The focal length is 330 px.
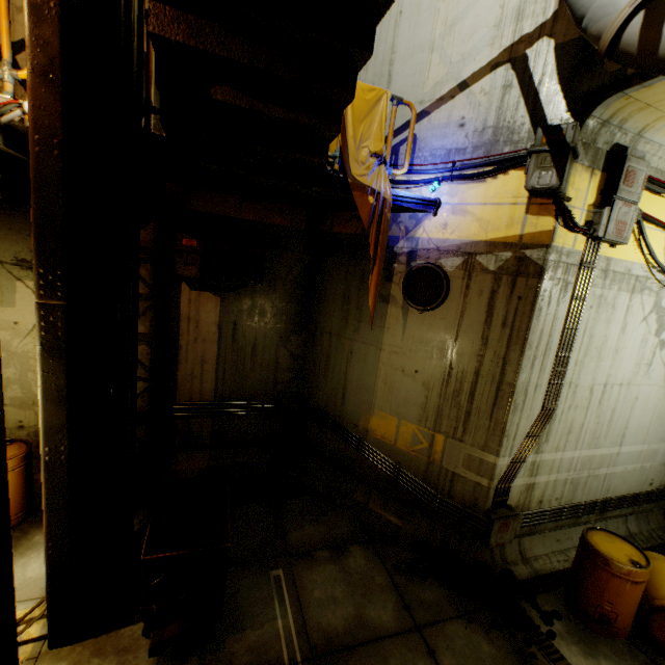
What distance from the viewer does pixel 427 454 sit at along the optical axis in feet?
19.7

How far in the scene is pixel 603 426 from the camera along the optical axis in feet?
19.7

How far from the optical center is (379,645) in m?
4.28

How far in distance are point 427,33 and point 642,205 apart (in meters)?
4.35

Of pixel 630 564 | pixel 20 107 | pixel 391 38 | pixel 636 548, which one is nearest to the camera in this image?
pixel 20 107

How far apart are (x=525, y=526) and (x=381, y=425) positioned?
117 inches

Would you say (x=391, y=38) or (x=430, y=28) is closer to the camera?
(x=430, y=28)

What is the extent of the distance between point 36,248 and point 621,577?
26.1 ft

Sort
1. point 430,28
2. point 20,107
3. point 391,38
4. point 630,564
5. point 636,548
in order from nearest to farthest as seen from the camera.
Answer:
point 20,107
point 630,564
point 636,548
point 430,28
point 391,38

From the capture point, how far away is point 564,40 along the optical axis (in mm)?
4422

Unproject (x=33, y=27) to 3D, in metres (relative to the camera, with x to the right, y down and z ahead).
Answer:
(-2.38, -2.43, 2.65)

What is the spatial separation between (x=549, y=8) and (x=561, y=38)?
0.47 meters

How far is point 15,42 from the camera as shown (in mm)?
4969

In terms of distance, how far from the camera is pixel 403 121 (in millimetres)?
5777

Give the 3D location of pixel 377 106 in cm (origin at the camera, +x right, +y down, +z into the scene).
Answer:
(68, -342, 504)

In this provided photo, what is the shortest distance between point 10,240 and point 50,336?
3.81 meters

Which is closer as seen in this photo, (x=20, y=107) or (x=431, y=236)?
(x=20, y=107)

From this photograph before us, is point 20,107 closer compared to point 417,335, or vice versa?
point 20,107

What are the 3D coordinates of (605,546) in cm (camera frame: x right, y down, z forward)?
(404, 316, 492)

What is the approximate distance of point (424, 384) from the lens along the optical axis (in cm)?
593

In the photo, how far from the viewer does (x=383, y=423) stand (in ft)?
21.2

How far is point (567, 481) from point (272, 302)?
6548 millimetres

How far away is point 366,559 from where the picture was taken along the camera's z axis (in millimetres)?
5543
